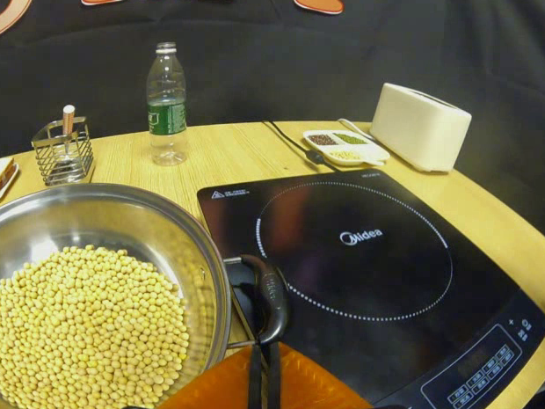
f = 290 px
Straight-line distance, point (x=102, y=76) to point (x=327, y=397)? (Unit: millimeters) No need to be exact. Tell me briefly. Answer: 738 millimetres
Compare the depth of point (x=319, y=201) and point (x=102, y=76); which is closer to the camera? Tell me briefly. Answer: Point (x=319, y=201) is closer.
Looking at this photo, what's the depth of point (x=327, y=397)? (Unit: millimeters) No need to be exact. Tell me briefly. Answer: Estimated at 78 millimetres.
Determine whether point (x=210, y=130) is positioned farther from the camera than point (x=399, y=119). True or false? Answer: True
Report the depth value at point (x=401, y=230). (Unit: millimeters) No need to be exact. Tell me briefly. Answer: About 271 millimetres.
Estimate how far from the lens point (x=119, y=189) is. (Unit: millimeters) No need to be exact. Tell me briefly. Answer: Approximately 237 millimetres.
